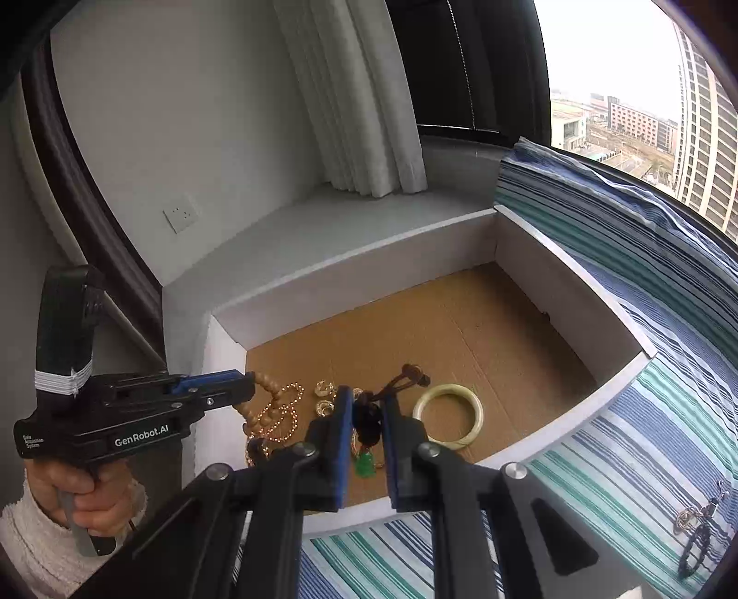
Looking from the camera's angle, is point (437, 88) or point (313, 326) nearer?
point (313, 326)

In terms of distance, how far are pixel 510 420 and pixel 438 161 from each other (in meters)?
0.608

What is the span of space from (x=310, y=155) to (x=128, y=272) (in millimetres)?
660

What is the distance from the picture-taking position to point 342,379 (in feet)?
1.173

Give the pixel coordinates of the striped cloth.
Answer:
[646,437]

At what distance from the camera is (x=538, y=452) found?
6.45 inches

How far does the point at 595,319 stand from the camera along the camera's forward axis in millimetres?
240

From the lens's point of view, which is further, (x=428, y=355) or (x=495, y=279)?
(x=495, y=279)

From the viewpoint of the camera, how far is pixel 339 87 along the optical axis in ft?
1.668

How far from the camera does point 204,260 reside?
74.4 centimetres

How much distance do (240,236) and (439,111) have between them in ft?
2.294

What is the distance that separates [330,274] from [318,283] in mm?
20

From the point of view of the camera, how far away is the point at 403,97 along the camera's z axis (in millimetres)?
504

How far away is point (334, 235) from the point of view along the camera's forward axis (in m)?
0.623

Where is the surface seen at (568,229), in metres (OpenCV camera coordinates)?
(0.384, -0.167, 0.413)

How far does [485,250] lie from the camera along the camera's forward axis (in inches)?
16.42

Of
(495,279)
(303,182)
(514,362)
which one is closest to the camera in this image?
(514,362)

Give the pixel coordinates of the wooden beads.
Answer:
(267, 382)

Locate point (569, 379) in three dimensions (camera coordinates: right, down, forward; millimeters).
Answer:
(248, 76, 273)
